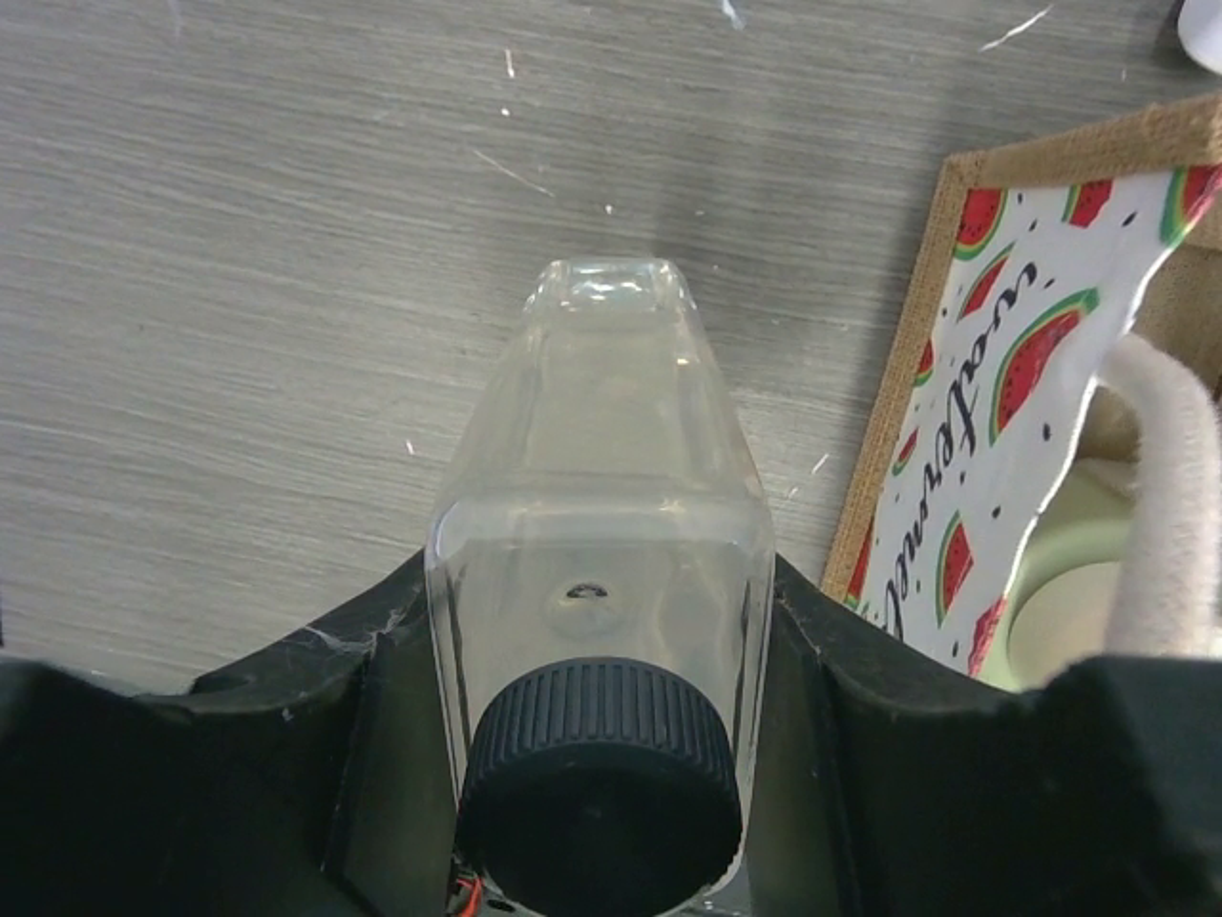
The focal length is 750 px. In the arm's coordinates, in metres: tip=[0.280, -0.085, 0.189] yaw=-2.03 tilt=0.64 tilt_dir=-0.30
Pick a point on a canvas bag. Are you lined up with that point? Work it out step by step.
Canvas bag: pixel (1051, 230)
Where the gripper would land if lowered vertically: (599, 546)
Error right in the picture ~ 0.113 m
Error up in the picture ~ 0.066 m
Picture right, in the arm's axes = (cos(yaw), sin(yaw)) = (cos(-2.03), sin(-2.03)) = (-0.443, -0.896)
Picture up, in the arm's axes = (-sin(yaw), cos(yaw)) = (0.896, -0.443)
Move = error right * picture right + error up * picture up = 0.113 * (-0.443, -0.896) + 0.066 * (0.896, -0.443) = (0.009, -0.130) m
New position = tip + move = (0.280, -0.085) + (0.009, -0.130) = (0.289, -0.215) m
Length of the move = sqrt(0.009**2 + (-0.130)**2) = 0.130 m
Lined up (within 0.02 m)? 0.130 >= 0.02, so no
